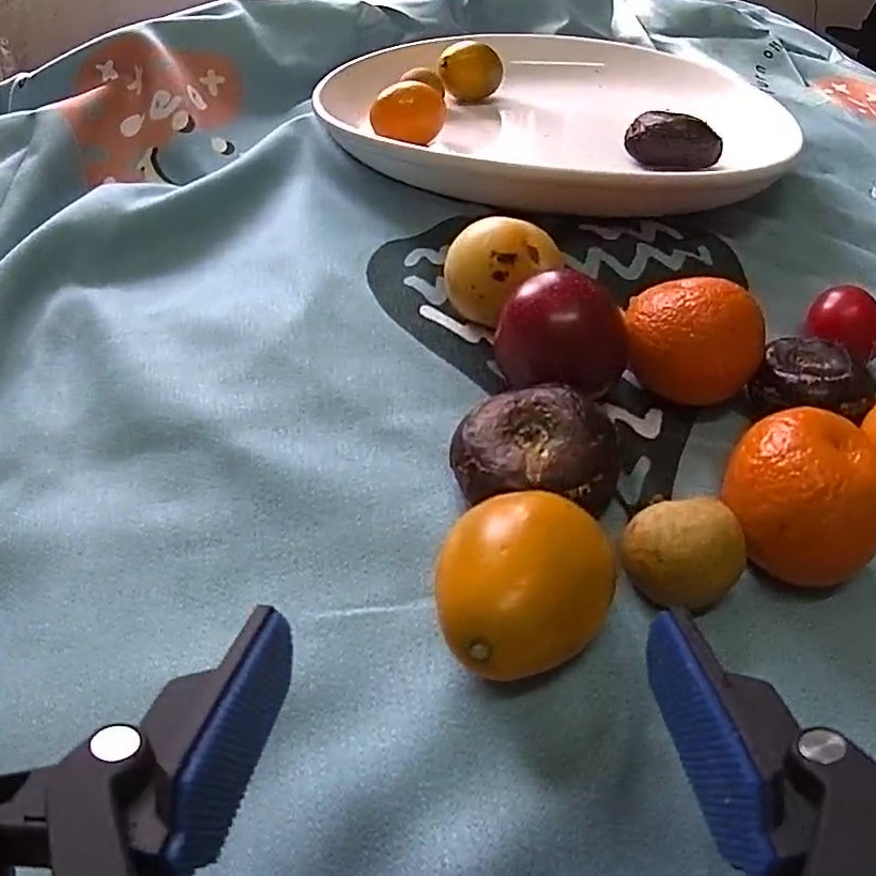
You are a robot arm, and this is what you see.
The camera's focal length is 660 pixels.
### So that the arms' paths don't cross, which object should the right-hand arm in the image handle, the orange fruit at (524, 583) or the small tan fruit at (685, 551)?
The small tan fruit

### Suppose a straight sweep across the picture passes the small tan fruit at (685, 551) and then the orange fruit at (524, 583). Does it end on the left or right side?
Left

